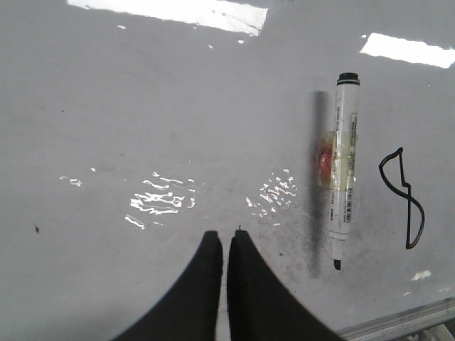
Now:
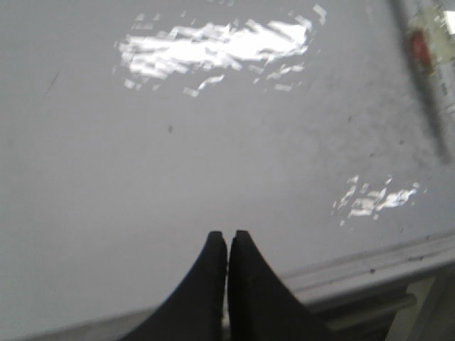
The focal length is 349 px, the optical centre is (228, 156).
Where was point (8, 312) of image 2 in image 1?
out of view
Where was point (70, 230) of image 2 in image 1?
out of view
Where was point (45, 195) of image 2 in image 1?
out of view
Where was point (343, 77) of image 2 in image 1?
[246, 183]
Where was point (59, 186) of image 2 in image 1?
out of view
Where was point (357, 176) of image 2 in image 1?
hidden
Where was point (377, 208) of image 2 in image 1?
hidden
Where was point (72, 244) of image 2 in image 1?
out of view
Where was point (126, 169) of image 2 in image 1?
out of view
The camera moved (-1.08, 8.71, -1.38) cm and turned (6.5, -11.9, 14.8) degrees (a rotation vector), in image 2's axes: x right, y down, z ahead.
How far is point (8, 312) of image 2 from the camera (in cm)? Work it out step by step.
Same point in image 1: out of view, so can't triangulate
Depth ≈ 15.9 cm
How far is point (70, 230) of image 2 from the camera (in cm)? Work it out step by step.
Same point in image 1: out of view, so can't triangulate
Depth ≈ 17.2 cm
